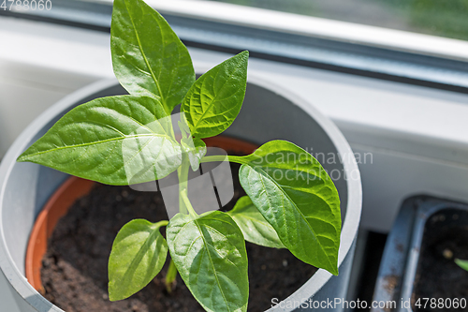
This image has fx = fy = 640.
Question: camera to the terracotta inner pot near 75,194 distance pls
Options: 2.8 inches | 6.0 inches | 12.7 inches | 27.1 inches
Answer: 12.7 inches

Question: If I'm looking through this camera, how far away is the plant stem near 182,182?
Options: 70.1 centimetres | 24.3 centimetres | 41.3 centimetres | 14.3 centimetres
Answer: 24.3 centimetres

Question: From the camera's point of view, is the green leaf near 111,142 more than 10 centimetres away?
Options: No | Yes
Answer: Yes

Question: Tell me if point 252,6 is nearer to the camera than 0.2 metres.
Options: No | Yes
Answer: No

